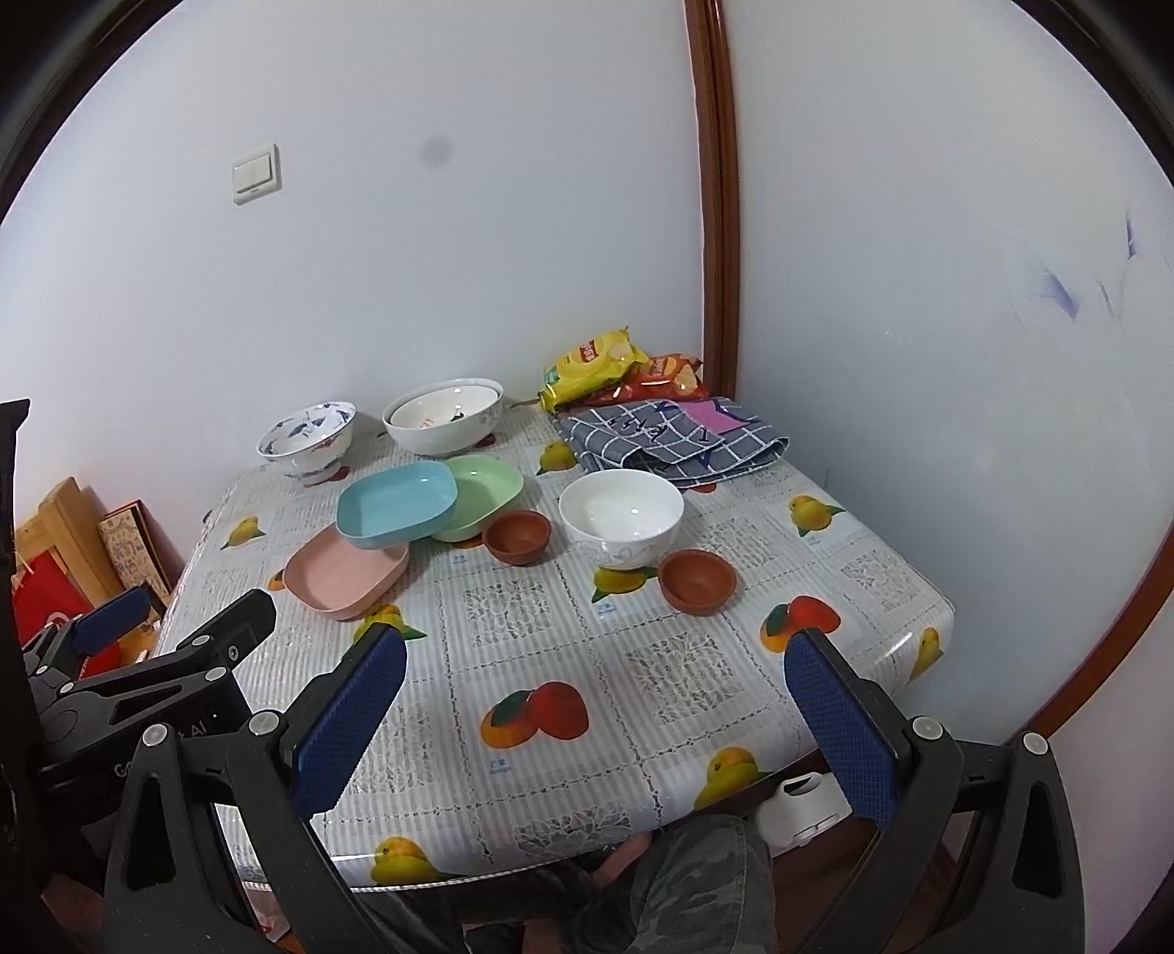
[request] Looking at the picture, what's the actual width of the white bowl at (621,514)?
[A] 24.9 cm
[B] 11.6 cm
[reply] [B] 11.6 cm
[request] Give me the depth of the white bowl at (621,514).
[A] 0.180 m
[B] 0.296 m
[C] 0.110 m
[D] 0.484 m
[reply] [D] 0.484 m
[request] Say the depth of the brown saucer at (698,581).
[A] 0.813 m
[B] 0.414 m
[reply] [B] 0.414 m
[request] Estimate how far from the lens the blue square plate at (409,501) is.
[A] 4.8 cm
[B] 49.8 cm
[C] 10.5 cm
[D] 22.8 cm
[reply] [B] 49.8 cm
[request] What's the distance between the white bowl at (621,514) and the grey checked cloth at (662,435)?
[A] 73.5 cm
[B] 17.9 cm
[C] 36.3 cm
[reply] [B] 17.9 cm
